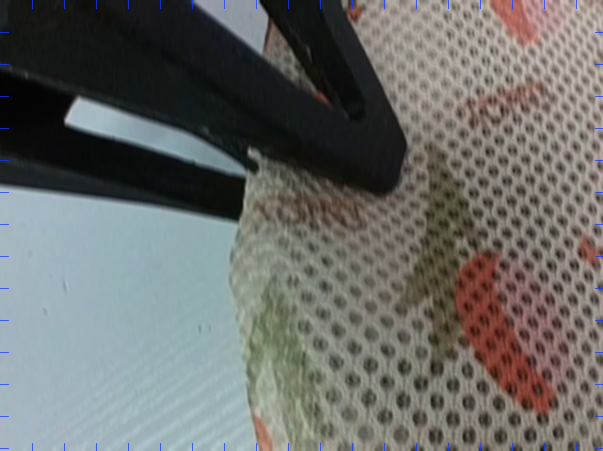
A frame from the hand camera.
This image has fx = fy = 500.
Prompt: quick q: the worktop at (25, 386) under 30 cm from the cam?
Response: Yes.

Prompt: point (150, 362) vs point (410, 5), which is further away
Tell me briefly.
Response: Point (150, 362), I'd say.

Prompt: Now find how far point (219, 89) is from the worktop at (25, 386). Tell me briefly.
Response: Around 15.1 cm.

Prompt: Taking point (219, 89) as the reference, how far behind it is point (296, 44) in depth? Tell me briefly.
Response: Point (296, 44) is 2.6 cm farther back.

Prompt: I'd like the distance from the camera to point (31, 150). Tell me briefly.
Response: About 8.7 cm.

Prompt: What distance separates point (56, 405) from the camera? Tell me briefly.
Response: It's about 15.5 cm away.

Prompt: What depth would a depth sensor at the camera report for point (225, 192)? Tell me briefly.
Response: 10.9 cm.

